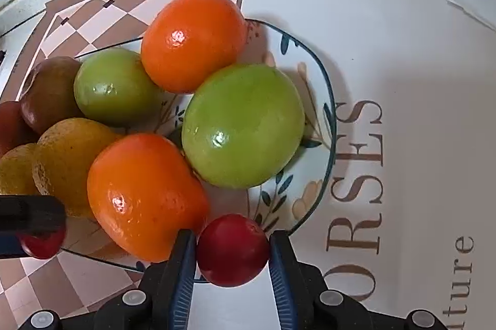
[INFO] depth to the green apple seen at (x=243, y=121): 5.0 inches.
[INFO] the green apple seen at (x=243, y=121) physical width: 2.1 inches.
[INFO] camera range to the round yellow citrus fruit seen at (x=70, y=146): 6.0 inches.
